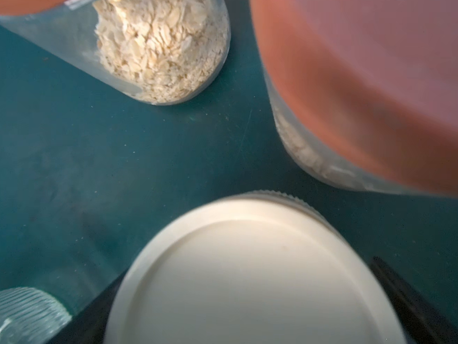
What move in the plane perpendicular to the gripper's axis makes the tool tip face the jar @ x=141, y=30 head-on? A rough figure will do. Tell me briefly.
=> 0.04 m to the left and 0.08 m up.
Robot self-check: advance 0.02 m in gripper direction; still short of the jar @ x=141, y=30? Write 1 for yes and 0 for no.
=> 1
